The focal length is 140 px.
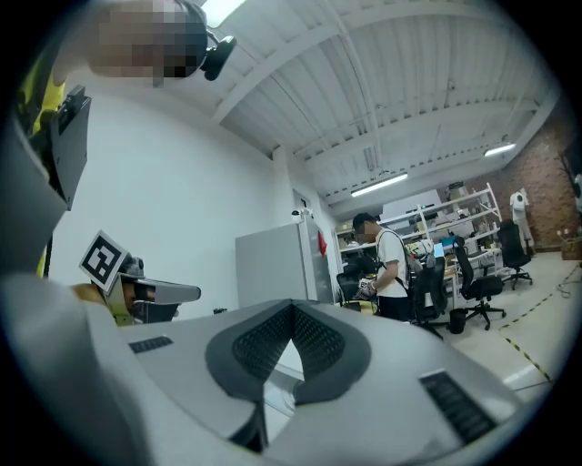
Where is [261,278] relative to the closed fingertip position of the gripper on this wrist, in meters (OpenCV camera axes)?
(-0.176, 0.238, 0.694)

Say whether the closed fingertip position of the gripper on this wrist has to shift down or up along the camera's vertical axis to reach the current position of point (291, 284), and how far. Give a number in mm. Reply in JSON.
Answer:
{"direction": "down", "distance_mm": 239}

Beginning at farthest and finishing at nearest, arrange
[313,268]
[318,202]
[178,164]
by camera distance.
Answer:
1. [318,202]
2. [178,164]
3. [313,268]

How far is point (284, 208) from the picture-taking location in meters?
1.59

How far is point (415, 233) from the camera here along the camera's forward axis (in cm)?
220.2

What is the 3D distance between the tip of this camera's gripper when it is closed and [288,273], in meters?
0.65

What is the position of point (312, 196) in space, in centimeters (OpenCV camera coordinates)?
(33.3, -54.8, 215.0)

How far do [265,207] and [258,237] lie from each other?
2.306ft

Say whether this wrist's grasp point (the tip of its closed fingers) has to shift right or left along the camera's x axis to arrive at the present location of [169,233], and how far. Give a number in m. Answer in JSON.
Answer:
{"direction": "left", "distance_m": 0.731}

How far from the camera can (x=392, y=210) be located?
3402 millimetres

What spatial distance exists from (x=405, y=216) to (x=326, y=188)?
1.90 metres

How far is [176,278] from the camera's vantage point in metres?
0.64

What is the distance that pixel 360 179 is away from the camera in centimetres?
294.4

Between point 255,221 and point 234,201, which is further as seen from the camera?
point 255,221

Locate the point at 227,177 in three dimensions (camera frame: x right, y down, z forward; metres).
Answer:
(-0.585, -0.481, 1.150)

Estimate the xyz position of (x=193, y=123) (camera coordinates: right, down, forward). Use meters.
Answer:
(-0.903, -0.983, 0.906)

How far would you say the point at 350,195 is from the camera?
10.843ft

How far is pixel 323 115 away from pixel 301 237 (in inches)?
65.21

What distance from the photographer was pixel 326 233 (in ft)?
9.74

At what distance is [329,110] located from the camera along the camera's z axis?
1335mm

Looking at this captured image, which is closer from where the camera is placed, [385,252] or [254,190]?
[385,252]

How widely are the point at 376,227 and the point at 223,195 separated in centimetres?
140.1

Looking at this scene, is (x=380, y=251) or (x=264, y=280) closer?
(x=264, y=280)

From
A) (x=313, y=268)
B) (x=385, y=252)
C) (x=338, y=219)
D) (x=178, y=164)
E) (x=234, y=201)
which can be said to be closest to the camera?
(x=313, y=268)

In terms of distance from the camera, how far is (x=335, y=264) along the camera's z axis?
2.91 metres

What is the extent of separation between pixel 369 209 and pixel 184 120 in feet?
13.84

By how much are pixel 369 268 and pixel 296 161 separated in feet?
7.08
